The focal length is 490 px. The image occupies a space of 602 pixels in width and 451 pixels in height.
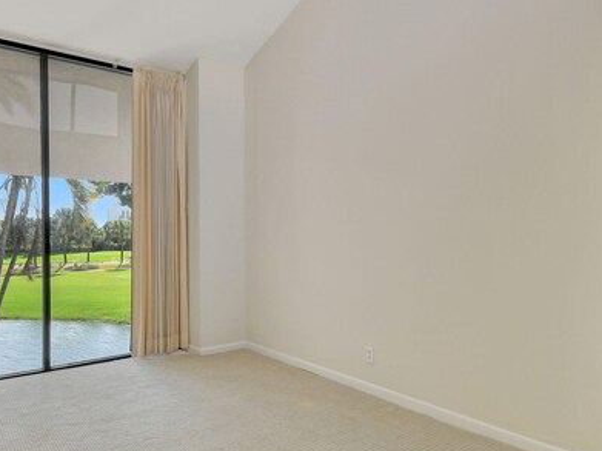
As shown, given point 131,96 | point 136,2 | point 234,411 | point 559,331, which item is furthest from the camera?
point 131,96

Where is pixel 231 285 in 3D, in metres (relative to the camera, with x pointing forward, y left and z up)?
(4.62, 0.67, -0.57)

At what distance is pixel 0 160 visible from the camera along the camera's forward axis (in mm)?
3637

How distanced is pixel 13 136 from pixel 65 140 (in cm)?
40

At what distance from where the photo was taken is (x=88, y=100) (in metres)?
4.15

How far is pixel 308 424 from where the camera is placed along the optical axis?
9.42ft

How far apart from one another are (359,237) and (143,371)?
202cm

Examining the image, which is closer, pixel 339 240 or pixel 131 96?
pixel 339 240

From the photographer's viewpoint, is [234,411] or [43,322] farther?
[43,322]

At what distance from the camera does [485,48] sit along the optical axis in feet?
9.31

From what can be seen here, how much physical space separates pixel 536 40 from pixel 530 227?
3.13 ft

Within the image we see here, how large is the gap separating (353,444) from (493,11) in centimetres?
248

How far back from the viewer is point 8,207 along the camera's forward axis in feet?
12.2

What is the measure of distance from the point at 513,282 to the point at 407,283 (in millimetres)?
685

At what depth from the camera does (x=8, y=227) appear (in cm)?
371

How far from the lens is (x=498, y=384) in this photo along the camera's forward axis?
108 inches

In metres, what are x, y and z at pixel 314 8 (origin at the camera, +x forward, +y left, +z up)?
(3.94, -0.10, 1.73)

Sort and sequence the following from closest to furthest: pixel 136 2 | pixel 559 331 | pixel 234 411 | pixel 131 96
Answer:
pixel 559 331 < pixel 234 411 < pixel 136 2 < pixel 131 96

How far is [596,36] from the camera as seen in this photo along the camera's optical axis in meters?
2.40

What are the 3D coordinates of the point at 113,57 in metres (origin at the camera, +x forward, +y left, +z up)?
(4.15, 1.64, 1.46)

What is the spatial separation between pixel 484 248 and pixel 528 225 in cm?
27

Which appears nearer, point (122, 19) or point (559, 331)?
point (559, 331)

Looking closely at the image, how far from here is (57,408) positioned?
3.01 m
